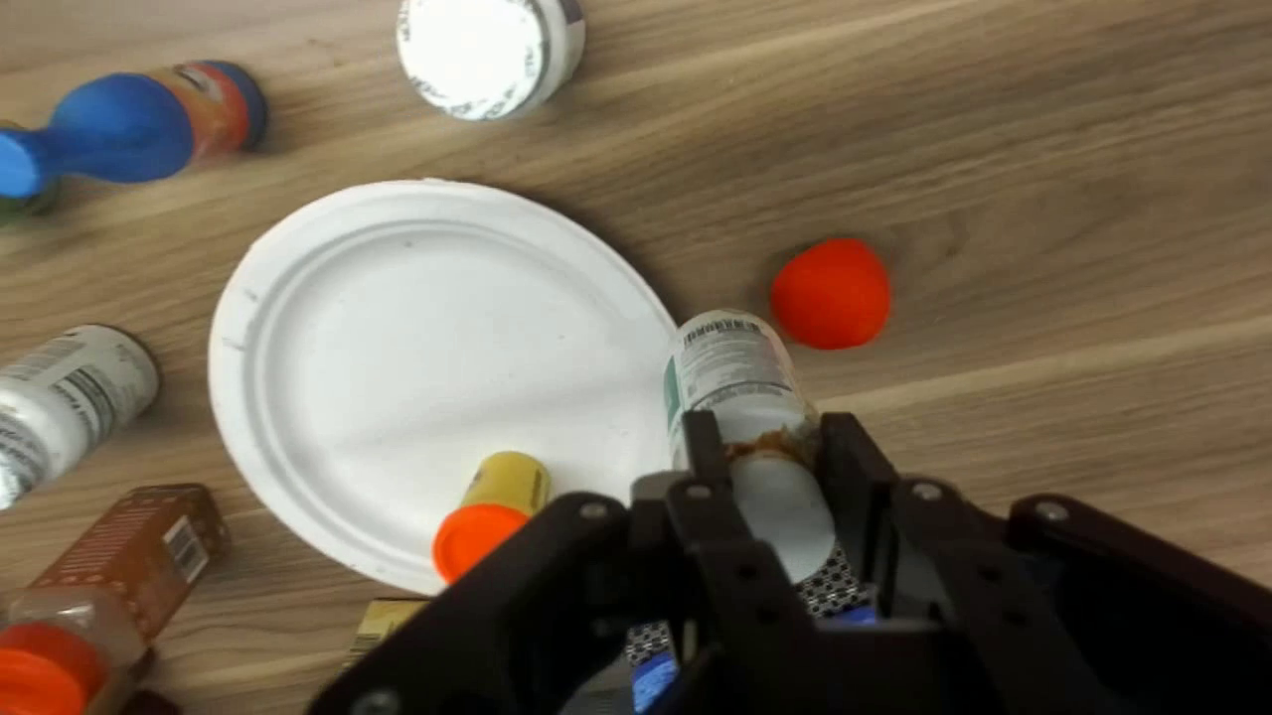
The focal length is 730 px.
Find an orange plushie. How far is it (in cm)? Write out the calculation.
Pixel: (834, 295)
Edge pixels: (770, 293), (890, 293)
Apparent size = 890 − 770 = 120 px
True size ≈ 4.7 cm
Depth = focal length × true size / apparent size = 730 × 4.7 / 120 = 28.6 cm
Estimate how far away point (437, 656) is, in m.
0.088
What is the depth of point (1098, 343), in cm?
31.8
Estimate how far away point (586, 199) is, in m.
0.297
